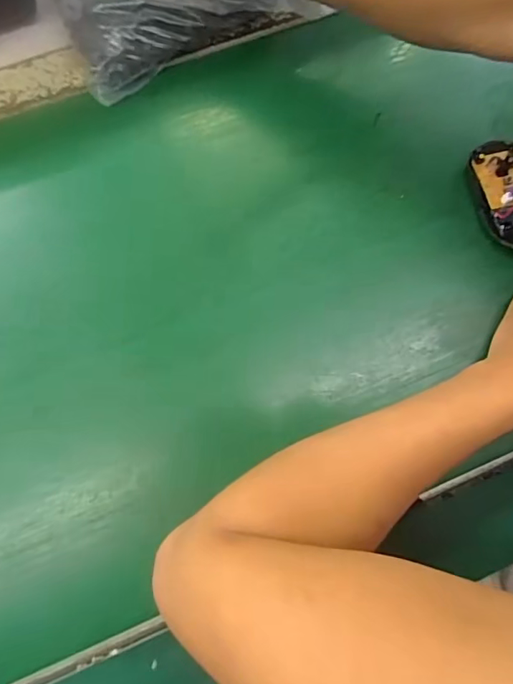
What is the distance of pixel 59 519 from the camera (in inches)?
21.86

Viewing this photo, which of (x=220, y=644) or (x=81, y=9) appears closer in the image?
(x=220, y=644)

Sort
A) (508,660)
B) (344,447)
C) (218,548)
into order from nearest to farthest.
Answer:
(508,660) < (218,548) < (344,447)

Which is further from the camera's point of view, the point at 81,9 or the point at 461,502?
the point at 81,9

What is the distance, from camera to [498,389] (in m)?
0.289

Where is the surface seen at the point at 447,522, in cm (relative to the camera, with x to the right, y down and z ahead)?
(13.3, 12.6, 33.6)

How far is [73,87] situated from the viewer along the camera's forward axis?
1.312ft

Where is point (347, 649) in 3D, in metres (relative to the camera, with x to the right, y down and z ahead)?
(0.033, 0.111, 0.175)

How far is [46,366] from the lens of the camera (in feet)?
1.858

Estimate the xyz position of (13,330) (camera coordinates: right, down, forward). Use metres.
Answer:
(-0.281, -0.013, 0.544)

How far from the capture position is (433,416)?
0.287m

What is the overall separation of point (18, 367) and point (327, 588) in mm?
480

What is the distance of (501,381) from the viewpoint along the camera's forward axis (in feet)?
0.960

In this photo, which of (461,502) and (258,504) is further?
(461,502)

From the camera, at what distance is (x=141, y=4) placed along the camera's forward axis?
0.370 metres

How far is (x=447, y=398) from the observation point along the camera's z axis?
11.61 inches

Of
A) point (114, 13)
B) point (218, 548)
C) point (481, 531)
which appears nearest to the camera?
point (218, 548)

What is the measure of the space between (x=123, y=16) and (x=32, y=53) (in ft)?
0.338

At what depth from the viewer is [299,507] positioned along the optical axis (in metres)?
0.254

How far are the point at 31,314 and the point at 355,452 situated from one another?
42.8 cm

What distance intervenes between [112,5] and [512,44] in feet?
0.979

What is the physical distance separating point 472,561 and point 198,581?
19.3 cm

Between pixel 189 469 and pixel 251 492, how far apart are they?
350 mm
